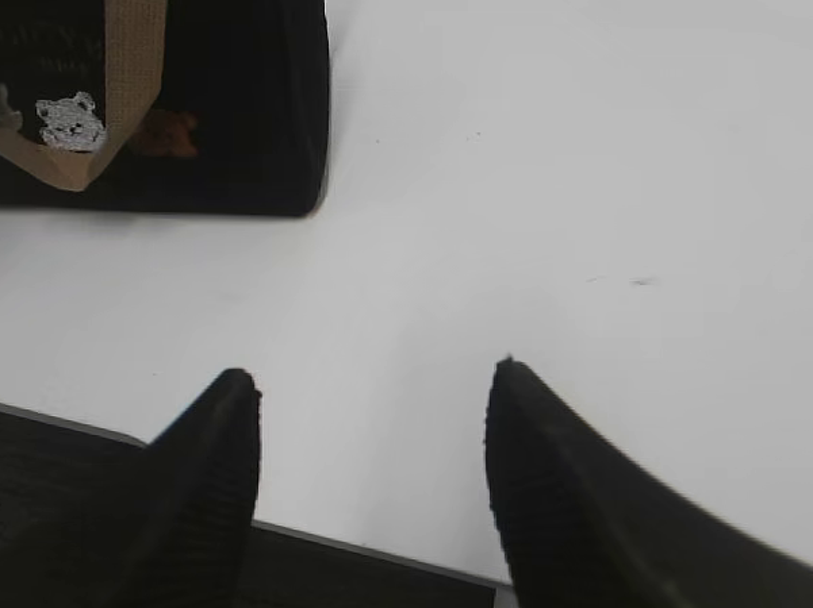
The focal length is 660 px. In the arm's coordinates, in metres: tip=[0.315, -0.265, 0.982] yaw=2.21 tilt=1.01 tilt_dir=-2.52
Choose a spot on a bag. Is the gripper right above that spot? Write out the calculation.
Bag: at (244, 103)
Where the gripper would land: (361, 598)
Offset right in the image ≈ -0.059 m
Offset up in the image ≈ 0.217 m
Image right, in the arm's axes = (cos(yaw), sin(yaw)) = (cos(2.21), sin(2.21)) = (-0.597, 0.803)
Image up, in the arm's axes = (-sin(yaw), cos(yaw)) = (-0.803, -0.597)
Move = offset right × image right + offset up × image up = -0.059 × (-0.597, 0.803) + 0.217 × (-0.803, -0.597) = (-0.139, -0.177) m
Goal = tip + move = (0.315, -0.265) + (-0.139, -0.177) = (0.176, -0.442) m
Distance to move = √((-0.139)² + (-0.177)²) = 0.225 m
Lined up (within 0.02 m)? 0.225 ≥ 0.02, so no
